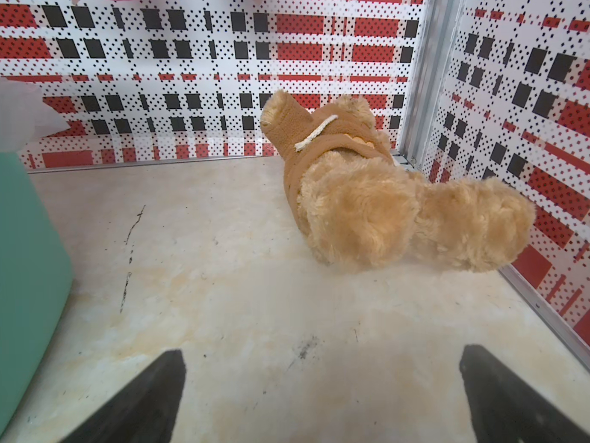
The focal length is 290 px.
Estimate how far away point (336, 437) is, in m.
0.175
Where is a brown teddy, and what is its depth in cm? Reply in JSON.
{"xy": [373, 205], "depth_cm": 16.2}
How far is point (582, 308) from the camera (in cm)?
28.2
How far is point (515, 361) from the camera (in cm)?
21.9
